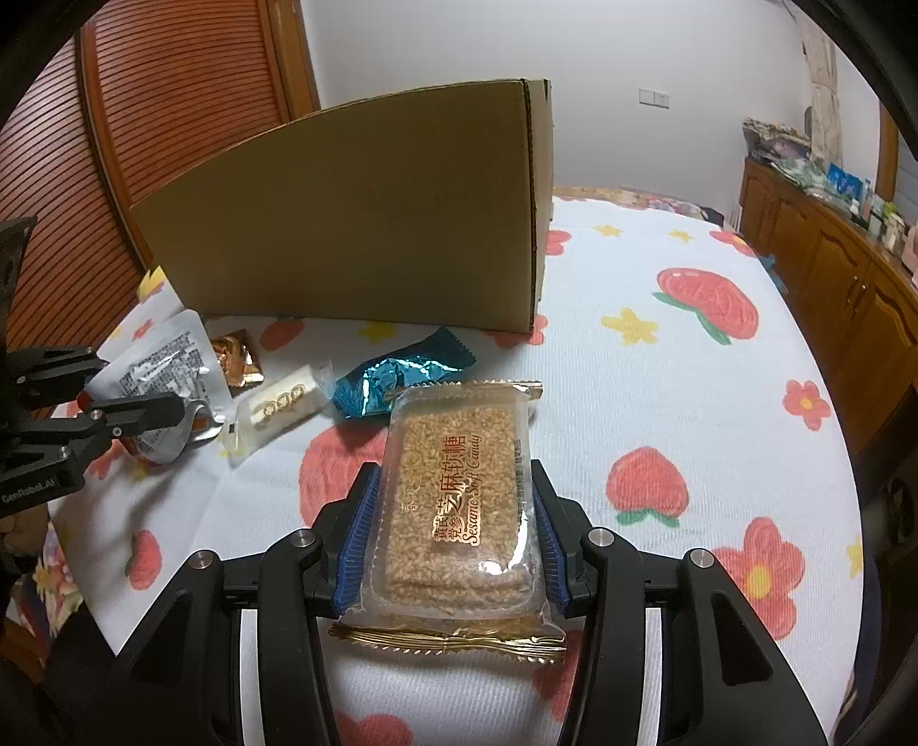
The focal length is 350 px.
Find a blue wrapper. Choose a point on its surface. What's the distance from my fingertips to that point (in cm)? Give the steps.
Where the fingertips would meet: pixel (453, 477), depth ≈ 12.9 cm
Blue wrapper: pixel (435, 358), depth ≈ 15.7 cm
Ahead = object depth − fingertip depth = 15.7 − 12.9 = 2.8 cm
Right of the fingertips ≈ -0.8 cm
Down from the fingertips ≈ -4.6 cm
Distance = √(ahead² + right² + down²) = √(2.8² + (-0.8)² + (-4.6)²) = 5.4 cm
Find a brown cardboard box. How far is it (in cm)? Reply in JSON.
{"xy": [409, 205], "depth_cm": 13.7}
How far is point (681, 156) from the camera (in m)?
1.328
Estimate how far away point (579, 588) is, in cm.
6.3
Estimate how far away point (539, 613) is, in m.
0.073
